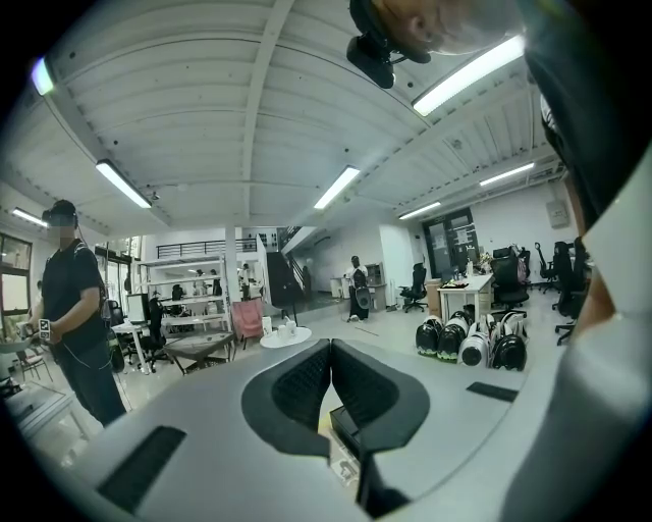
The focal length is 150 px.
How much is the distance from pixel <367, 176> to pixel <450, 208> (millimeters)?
3590
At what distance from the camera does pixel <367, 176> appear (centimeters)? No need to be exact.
255
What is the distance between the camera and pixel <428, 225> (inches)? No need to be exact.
193
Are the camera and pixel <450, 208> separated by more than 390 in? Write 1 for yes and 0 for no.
0
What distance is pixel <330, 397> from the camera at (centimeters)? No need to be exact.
124
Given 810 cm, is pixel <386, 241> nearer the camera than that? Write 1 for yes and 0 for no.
1
